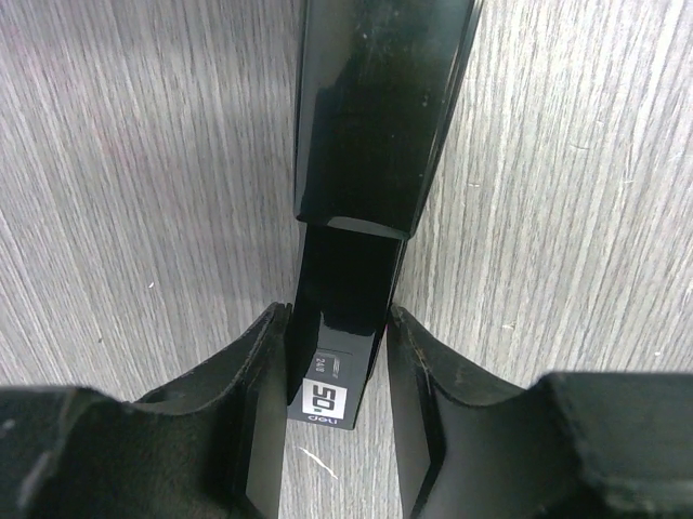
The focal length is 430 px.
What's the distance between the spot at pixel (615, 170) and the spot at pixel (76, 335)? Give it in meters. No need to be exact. approx. 0.21 m
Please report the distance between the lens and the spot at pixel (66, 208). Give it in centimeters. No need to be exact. approx. 15 cm
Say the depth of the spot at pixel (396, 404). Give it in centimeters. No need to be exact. approx. 11 cm
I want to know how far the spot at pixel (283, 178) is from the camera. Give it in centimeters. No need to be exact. approx. 13 cm
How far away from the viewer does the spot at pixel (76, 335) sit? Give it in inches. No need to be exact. approx. 7 in
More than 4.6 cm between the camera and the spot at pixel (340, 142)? yes
